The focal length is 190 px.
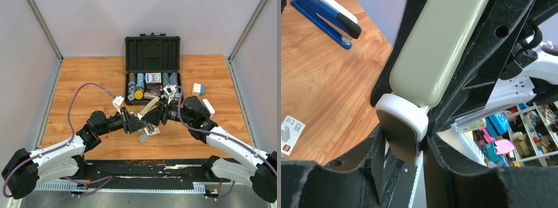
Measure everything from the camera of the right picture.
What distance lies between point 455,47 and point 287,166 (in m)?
0.087

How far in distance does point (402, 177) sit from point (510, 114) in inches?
179.13

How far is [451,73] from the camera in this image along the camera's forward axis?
0.334 ft

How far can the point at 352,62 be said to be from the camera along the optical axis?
0.461 metres

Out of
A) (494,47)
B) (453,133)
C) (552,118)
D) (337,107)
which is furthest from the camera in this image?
(552,118)

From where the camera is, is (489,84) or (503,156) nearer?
(489,84)

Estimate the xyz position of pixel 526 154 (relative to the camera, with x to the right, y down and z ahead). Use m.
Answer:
(2.295, 1.090, 4.158)

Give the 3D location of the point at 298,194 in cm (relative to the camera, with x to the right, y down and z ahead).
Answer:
(-2.6, 2.0, 3.8)

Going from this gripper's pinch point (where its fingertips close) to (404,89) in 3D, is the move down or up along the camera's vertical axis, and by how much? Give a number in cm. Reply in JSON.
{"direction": "up", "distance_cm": 2.7}

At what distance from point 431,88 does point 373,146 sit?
43 millimetres

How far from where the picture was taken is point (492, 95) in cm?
45.6

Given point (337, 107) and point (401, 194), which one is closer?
point (337, 107)

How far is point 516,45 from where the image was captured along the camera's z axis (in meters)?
0.264

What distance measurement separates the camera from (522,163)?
13.066ft

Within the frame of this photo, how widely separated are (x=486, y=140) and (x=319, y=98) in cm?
304.7

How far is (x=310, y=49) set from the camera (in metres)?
0.372

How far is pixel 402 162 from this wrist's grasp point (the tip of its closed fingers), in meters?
0.329

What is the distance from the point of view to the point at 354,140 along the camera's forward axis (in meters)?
0.366

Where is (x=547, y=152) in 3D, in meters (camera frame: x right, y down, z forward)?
(2.475, 0.935, 3.748)

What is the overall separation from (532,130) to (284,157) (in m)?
4.665

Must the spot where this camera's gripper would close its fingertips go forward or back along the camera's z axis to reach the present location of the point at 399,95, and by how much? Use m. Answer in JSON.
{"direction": "back", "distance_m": 0.048}

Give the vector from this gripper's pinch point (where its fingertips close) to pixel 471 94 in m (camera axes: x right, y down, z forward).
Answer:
(0.057, -0.027, 0.019)

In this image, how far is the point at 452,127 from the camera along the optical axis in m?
0.817

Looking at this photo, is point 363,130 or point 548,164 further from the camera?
point 548,164

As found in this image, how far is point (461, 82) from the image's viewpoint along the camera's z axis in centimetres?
11.8

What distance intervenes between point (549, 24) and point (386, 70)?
2.243 ft

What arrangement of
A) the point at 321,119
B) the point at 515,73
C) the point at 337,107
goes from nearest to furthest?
the point at 515,73
the point at 321,119
the point at 337,107
